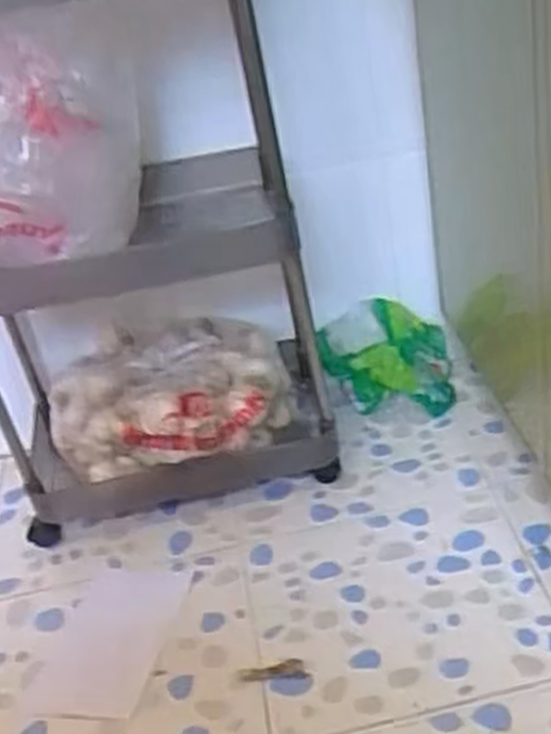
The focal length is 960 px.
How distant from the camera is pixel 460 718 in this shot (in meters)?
0.834

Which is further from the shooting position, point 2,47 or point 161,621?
point 161,621

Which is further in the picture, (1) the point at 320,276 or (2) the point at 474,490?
(1) the point at 320,276

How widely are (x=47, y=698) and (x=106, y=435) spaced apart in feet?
0.994

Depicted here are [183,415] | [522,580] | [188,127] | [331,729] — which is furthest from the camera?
[188,127]

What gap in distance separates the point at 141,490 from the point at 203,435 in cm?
12.3

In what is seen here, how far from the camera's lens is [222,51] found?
1024 millimetres

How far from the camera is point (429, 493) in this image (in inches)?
44.69

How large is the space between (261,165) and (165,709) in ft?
2.299

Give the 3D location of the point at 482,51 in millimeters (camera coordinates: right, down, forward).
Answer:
(244, -364, 1147)

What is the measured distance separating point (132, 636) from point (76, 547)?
0.599 feet

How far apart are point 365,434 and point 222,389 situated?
0.792ft

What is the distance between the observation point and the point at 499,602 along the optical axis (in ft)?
3.152

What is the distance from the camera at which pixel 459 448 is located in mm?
1210

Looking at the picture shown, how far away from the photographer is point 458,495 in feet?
3.695

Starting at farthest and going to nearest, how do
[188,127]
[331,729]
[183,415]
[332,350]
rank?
[332,350]
[188,127]
[183,415]
[331,729]

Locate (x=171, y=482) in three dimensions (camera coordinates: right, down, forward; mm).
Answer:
(-124, 141, 1170)

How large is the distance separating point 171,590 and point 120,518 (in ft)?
0.479

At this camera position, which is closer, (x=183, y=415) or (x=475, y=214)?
(x=183, y=415)

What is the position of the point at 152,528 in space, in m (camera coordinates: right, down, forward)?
(-0.147, 0.196, 1.165)

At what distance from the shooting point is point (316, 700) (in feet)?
2.929

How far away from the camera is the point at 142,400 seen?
1.106 m

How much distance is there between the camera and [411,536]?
3.532 feet
